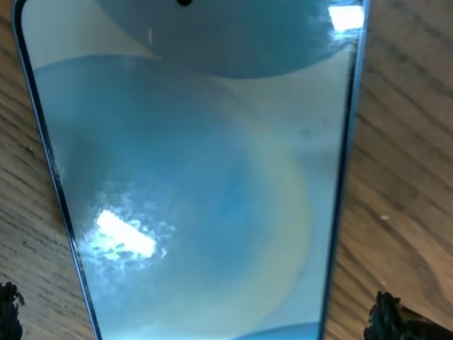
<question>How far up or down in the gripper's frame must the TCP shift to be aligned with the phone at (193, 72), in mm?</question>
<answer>58 millimetres up</answer>
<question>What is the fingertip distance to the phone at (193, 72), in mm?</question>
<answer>60 millimetres</answer>
